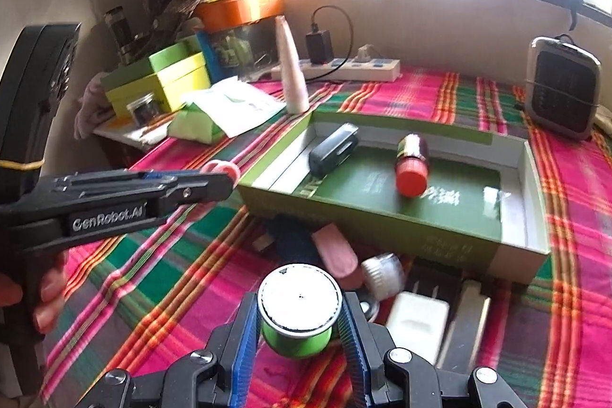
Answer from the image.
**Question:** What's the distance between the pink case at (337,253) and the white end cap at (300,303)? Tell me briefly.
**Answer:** roughly 82 mm

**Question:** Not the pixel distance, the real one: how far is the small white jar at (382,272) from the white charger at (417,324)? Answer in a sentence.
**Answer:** It's about 38 mm.

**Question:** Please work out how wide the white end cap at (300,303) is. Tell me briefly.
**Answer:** Roughly 30 mm.

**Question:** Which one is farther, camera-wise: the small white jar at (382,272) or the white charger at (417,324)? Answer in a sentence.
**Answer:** The small white jar is more distant.

